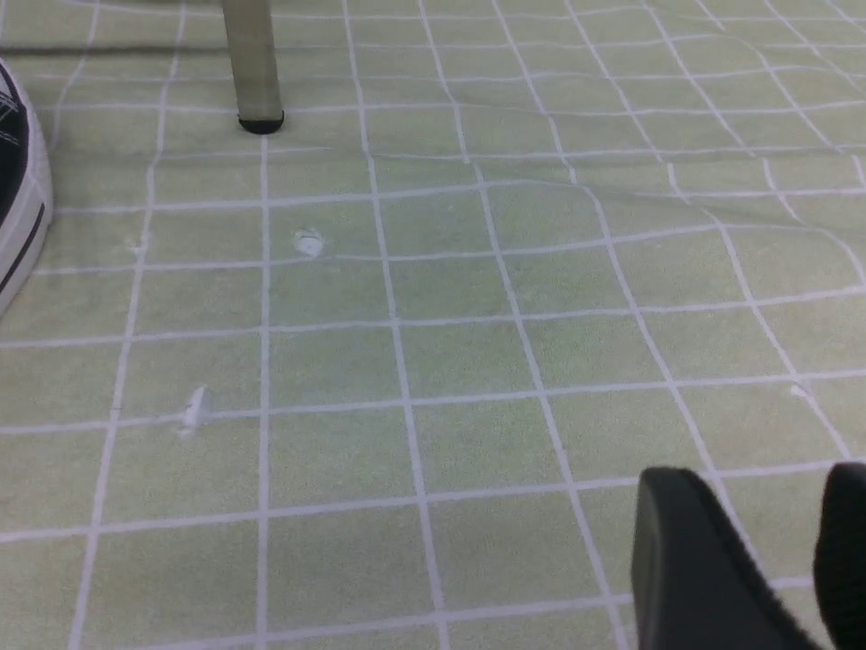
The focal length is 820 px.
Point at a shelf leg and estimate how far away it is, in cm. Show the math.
Location: (250, 71)
Endpoints: (232, 68), (276, 62)
Size in pixels = sqrt((276 - 232)^2 + (68 - 62)^2) = 44 px
Actual size: about 2.0 cm
Distance = focal length * actual size / size in pixels = 820 * 2.0 / 44 = 37.3 cm
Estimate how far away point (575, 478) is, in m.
0.264
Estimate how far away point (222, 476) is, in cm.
25.4
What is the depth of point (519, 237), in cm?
35.0
